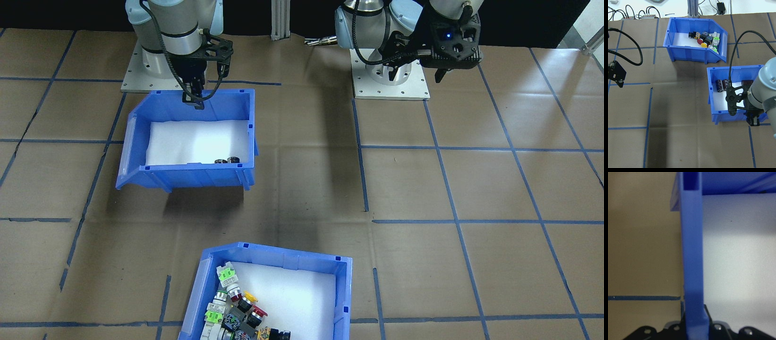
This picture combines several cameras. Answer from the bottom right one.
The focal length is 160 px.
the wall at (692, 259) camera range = 10.4 cm
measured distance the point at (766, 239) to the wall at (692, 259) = 26.2 cm
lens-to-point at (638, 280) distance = 32.6 cm
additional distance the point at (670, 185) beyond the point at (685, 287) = 19.0 cm
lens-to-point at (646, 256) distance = 31.8 cm
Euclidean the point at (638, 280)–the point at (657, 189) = 18.1 cm
